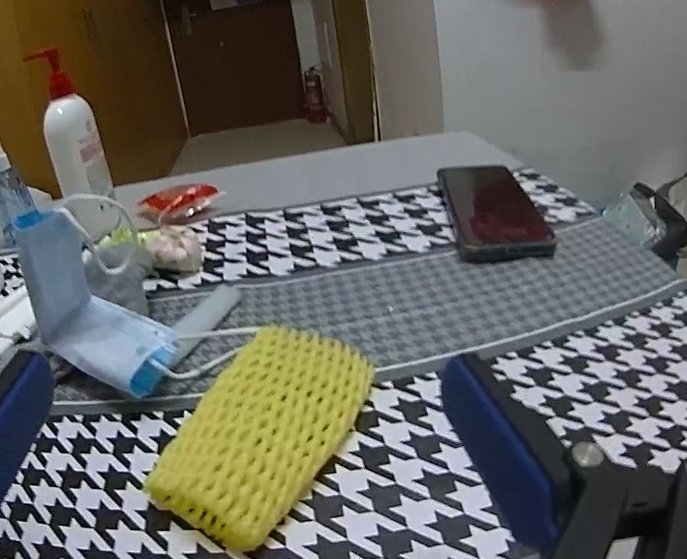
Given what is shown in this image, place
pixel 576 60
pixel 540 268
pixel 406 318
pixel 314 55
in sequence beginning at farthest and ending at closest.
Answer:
pixel 314 55 > pixel 576 60 > pixel 540 268 > pixel 406 318

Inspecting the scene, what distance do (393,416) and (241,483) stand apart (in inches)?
3.43

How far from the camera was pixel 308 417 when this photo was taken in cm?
19.8

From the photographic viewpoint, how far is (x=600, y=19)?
1238 millimetres

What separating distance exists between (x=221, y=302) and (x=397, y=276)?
12.2 centimetres

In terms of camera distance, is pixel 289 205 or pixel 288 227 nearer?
pixel 288 227

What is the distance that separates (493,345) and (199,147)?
3.570 m

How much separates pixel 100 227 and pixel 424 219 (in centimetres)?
30.9

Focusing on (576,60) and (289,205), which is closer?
(289,205)

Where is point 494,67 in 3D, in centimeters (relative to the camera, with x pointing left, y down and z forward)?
(-48.8, -61.8, 127.6)

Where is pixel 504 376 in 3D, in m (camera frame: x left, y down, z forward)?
(-0.088, 0.053, 0.238)

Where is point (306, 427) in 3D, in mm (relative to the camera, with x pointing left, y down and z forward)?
(14, 64, 194)

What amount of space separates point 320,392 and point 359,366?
2.8cm

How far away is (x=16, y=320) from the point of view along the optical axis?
28.9cm

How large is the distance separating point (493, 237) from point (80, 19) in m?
1.989

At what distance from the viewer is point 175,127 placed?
3.278m

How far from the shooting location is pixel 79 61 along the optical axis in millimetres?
1523

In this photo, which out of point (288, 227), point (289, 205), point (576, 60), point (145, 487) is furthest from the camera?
point (576, 60)

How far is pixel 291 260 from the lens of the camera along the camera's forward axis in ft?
1.178

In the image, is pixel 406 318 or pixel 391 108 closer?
pixel 406 318

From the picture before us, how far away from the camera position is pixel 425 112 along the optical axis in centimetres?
149.0

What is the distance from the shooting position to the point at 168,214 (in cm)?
41.9

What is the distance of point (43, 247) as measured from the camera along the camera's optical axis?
0.213m
